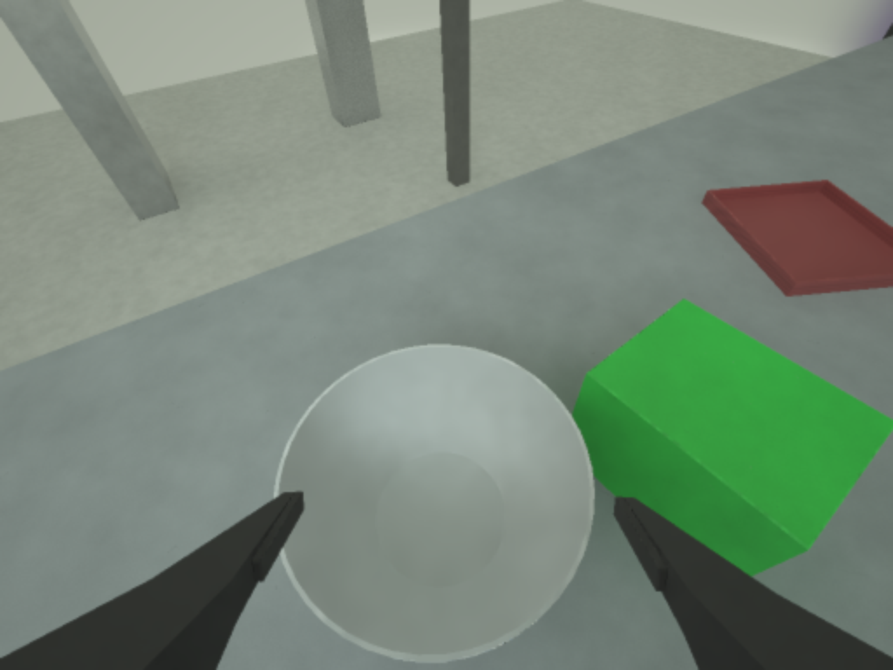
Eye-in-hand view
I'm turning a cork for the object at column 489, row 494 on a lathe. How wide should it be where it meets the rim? 12 centimeters
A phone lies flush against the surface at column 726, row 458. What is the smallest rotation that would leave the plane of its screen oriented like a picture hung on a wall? 90 deg
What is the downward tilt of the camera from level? 49 deg
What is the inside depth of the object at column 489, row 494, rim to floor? 6 centimeters
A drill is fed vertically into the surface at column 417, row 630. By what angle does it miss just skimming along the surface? 33 deg
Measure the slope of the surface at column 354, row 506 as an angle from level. 45 deg
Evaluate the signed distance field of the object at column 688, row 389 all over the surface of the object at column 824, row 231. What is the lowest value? 14 centimeters
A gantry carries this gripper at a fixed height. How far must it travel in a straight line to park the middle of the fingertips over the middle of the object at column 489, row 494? 3 centimeters
